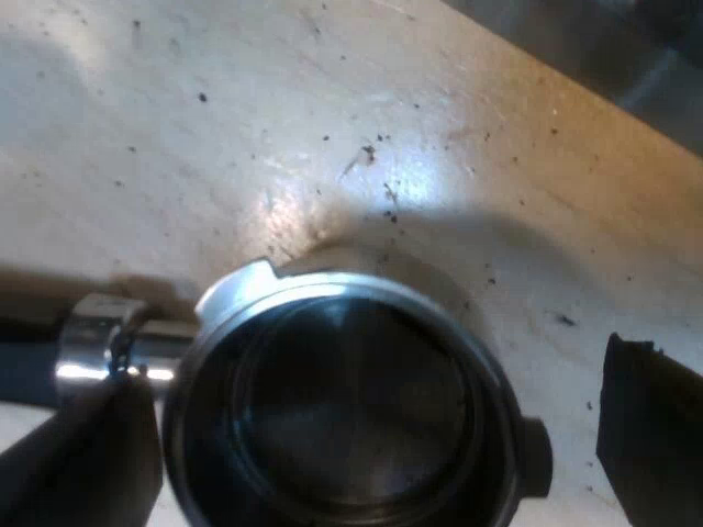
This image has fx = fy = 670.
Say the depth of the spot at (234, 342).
11.9 centimetres.
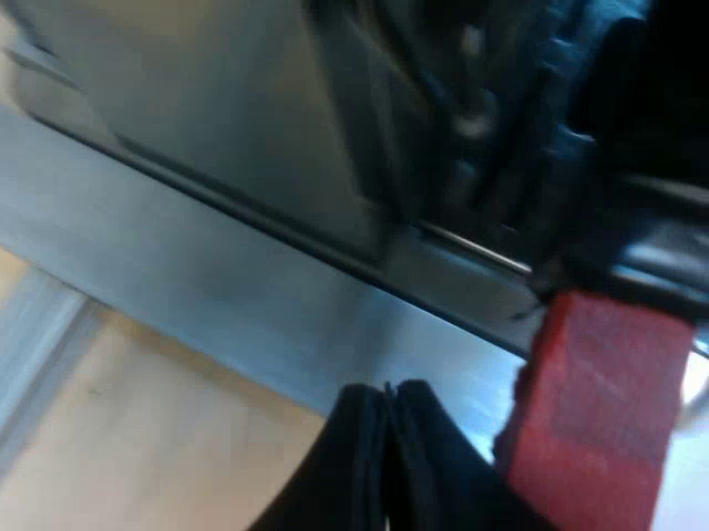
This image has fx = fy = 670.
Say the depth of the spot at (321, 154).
18.6 centimetres.
